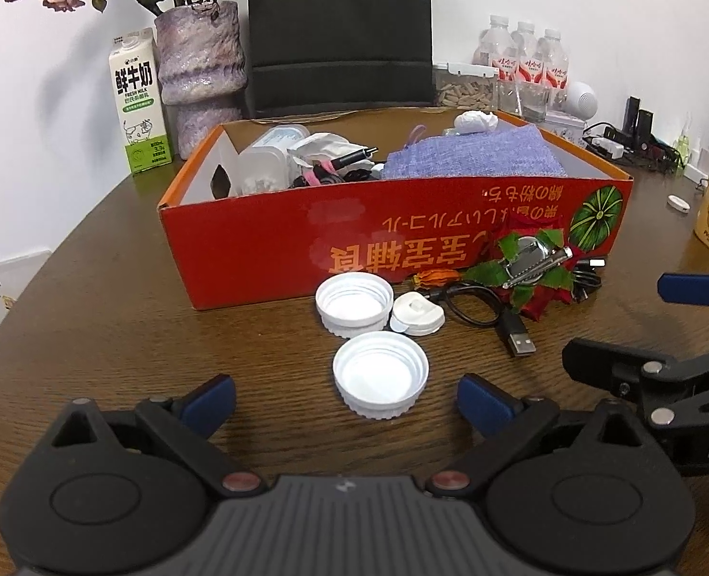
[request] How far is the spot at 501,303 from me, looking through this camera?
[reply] 19.8 cm
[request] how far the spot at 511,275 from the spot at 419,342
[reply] 6.5 cm
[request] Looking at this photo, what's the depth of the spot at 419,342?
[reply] 18.4 cm
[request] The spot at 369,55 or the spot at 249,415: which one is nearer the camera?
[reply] The spot at 249,415
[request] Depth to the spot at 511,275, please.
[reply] 18.7 cm
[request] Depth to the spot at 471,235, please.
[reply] 20.8 cm
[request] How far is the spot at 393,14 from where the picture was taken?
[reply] 38.4 cm
